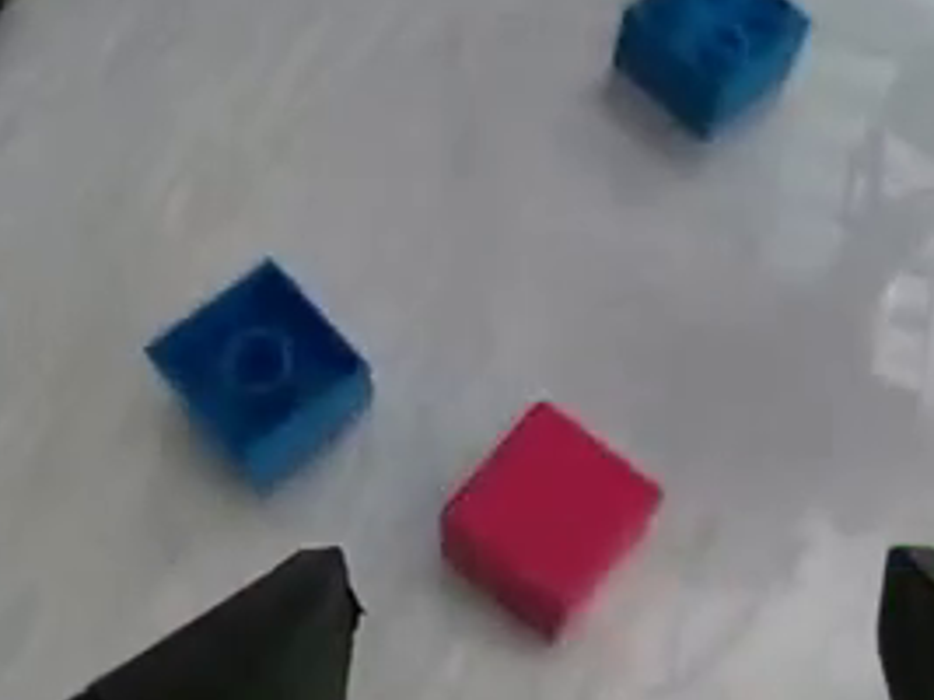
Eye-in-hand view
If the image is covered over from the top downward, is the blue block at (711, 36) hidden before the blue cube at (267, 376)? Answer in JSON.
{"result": "yes"}
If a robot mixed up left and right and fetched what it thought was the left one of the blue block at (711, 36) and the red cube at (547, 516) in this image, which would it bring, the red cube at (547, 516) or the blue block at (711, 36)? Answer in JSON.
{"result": "the blue block"}
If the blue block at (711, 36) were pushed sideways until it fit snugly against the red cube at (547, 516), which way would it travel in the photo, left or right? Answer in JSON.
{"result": "left"}
